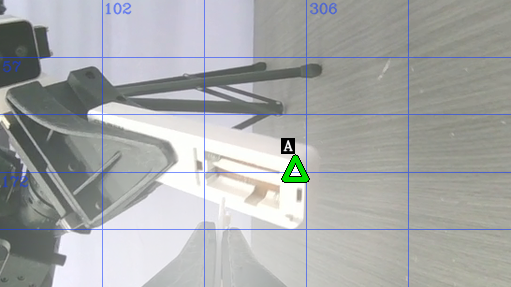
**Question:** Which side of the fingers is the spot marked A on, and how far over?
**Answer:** Right 3.1 cm.

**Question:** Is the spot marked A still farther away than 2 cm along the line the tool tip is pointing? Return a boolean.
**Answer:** True

